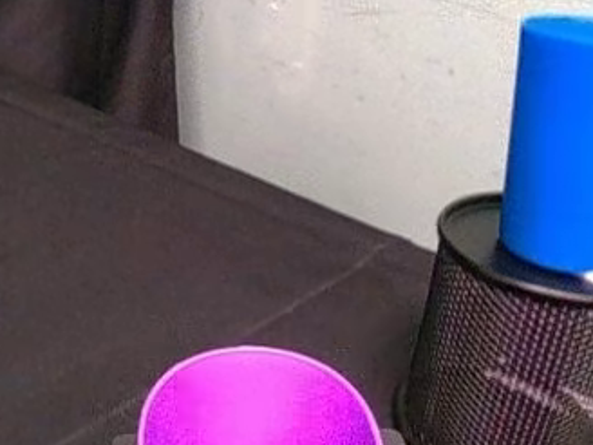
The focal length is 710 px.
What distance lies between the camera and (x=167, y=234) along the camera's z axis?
46.5 centimetres

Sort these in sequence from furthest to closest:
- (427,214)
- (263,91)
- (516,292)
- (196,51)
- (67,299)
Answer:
1. (196,51)
2. (263,91)
3. (427,214)
4. (67,299)
5. (516,292)

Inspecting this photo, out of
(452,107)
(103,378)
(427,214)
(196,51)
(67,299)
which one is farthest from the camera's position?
(196,51)

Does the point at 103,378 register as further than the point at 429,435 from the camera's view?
Yes

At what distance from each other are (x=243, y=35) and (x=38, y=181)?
1.503 ft

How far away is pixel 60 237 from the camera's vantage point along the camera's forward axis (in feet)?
1.458

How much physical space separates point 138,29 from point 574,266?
756 mm

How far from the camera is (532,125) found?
0.254 meters

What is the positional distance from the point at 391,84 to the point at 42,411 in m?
0.572

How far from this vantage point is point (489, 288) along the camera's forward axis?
26.2cm

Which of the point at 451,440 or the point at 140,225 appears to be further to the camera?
the point at 140,225

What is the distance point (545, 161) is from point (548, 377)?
7.7 cm

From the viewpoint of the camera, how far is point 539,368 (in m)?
0.265

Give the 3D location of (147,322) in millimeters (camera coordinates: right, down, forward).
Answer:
(-80, 54, 374)

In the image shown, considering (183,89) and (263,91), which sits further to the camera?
(183,89)

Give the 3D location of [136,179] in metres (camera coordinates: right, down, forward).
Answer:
(-0.123, -0.033, 0.537)

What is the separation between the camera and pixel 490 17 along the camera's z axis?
0.688m

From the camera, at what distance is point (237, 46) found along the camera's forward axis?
91.8 cm

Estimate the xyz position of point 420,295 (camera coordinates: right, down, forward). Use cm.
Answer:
(7.1, 4.3, 42.9)

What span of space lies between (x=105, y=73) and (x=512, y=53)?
19.64 inches

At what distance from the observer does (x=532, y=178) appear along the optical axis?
10.26 inches

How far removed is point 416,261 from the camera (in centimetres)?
46.4

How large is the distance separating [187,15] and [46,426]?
0.768 m
